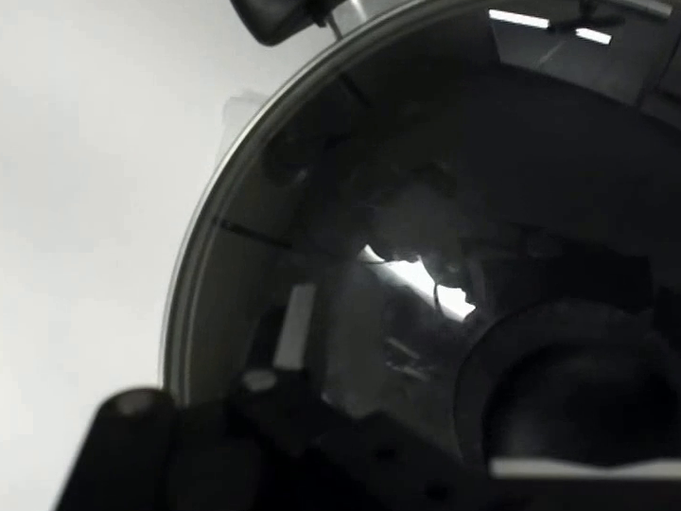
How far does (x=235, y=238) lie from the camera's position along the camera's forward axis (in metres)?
0.224

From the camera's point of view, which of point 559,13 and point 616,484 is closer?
point 616,484

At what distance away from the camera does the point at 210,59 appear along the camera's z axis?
345mm

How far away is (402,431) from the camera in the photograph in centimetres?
9.8

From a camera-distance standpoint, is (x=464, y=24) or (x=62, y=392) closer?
(x=464, y=24)

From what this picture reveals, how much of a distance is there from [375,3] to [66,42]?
0.216 m

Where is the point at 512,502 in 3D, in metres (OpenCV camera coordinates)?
(0.020, 0.029, 0.082)

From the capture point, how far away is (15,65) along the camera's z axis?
0.371 meters

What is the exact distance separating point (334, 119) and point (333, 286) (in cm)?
5.3

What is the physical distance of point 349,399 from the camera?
21.3 cm

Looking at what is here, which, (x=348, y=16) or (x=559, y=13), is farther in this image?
(x=348, y=16)

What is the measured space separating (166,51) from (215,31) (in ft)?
0.089

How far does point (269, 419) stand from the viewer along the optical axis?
0.358 ft

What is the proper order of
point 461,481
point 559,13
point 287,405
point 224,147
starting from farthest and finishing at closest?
point 224,147, point 559,13, point 287,405, point 461,481

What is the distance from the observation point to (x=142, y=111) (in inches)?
13.98

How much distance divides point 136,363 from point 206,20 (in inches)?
6.92

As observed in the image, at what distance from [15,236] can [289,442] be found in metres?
0.317

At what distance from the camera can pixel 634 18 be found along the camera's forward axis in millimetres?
190

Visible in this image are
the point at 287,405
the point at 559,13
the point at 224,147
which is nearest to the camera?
the point at 287,405

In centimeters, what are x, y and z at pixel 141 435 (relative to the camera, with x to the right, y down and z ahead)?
(-2.9, 2.6, 10.5)

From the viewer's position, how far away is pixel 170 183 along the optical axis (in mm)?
353

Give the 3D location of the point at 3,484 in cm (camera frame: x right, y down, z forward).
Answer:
(-17.5, 11.9, 37.9)

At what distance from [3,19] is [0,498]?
251 mm
